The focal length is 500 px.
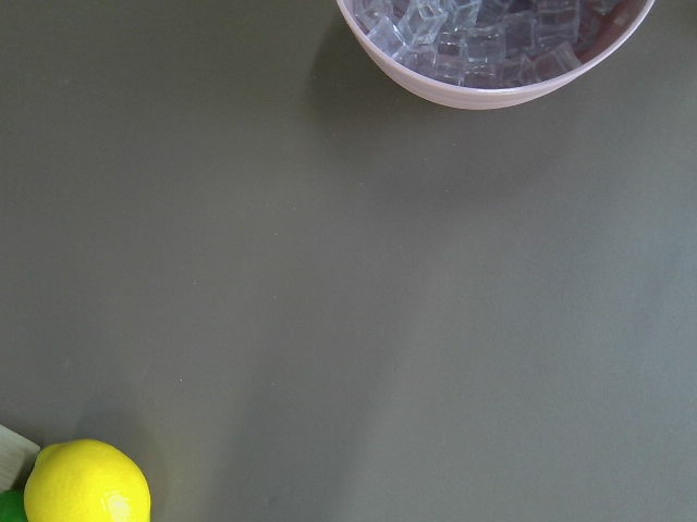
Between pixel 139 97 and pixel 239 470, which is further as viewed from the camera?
pixel 139 97

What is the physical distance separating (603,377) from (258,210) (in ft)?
0.93

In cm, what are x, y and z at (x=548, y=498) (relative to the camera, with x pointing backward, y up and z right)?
(-35.2, -16.8, 13.9)

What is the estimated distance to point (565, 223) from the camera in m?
0.37

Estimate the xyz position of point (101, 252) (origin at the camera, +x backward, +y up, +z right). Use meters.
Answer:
(-0.406, 0.005, -0.200)

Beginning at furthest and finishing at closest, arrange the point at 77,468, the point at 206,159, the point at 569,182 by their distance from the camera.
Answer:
the point at 206,159 → the point at 569,182 → the point at 77,468

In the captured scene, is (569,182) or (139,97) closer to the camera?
(569,182)

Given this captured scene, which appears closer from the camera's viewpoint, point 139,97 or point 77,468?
point 77,468

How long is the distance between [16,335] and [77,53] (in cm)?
24.1

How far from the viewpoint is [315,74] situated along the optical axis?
0.40m

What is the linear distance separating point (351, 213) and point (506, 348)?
0.501ft

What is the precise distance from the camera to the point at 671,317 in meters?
0.36

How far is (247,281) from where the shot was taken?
39.1cm

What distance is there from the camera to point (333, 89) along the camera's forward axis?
0.40 meters

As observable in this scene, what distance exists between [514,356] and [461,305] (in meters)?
0.05

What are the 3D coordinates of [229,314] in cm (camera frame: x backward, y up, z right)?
(-39.0, -4.3, -9.3)

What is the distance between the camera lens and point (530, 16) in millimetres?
336

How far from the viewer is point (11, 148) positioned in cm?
42.5

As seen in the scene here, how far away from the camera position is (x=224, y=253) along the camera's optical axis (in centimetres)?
39.6

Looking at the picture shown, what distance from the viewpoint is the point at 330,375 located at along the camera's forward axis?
0.38m

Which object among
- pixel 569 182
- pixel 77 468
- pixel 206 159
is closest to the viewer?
pixel 77 468

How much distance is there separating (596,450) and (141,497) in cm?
32.0

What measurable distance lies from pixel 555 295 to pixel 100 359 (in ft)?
1.15
